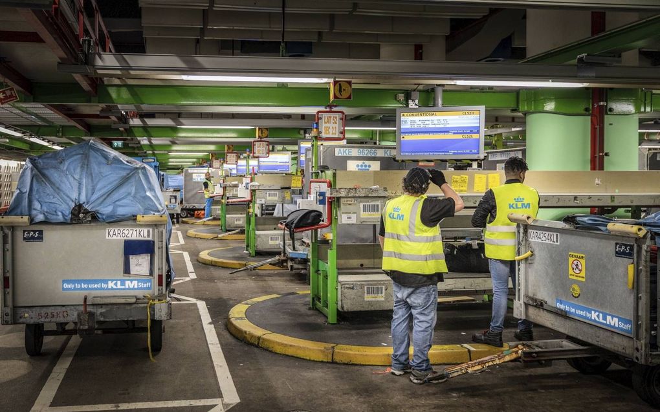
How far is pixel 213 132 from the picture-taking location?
71.3 ft

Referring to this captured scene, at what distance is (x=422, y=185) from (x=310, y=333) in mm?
2739

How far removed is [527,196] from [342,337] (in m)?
2.81

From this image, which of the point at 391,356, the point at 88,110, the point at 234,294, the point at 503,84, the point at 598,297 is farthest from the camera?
the point at 88,110

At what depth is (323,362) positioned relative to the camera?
6688 millimetres

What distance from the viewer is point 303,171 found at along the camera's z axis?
15945 millimetres

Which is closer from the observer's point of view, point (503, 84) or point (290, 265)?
point (503, 84)

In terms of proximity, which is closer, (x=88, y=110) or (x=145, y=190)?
(x=145, y=190)

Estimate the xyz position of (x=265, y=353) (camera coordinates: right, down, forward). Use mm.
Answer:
(-778, 1783, 7035)

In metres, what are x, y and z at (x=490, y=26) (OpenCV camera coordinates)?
(3.73, -4.16, 13.51)

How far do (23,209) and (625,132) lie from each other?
11269 mm

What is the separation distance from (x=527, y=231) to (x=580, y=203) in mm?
2709

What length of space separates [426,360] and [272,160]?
15.5m

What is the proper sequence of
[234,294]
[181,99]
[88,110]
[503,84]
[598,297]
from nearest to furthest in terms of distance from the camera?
[598,297], [503,84], [234,294], [181,99], [88,110]

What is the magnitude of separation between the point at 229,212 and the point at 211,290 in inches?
513

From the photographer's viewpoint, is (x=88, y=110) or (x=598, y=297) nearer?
(x=598, y=297)

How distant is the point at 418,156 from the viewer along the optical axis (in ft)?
30.5

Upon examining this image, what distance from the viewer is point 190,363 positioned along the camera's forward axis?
21.9 ft

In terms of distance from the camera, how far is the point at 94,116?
658 inches

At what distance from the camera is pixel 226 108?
14094 millimetres

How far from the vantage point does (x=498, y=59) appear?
1397 cm

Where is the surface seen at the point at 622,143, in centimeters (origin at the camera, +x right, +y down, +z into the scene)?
(609, -130, 1210)

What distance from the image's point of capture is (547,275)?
221 inches
